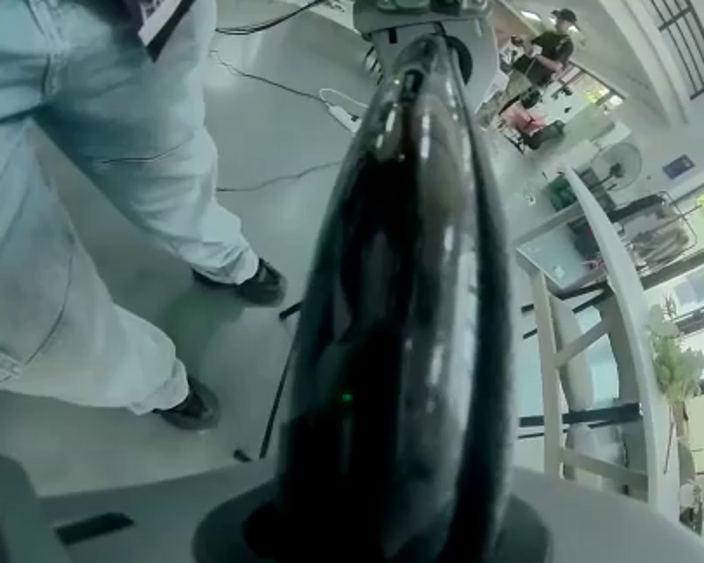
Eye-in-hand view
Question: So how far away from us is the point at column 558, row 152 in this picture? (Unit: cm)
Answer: around 386.1 cm

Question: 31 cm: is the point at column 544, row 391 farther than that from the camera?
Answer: yes

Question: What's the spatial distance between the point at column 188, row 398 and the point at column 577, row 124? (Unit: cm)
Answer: around 643.1 cm

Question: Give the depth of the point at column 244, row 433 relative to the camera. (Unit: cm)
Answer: around 66.4 cm

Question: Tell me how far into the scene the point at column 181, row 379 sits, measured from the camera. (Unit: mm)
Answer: around 547 mm

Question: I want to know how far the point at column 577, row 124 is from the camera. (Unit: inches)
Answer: around 140.9 in

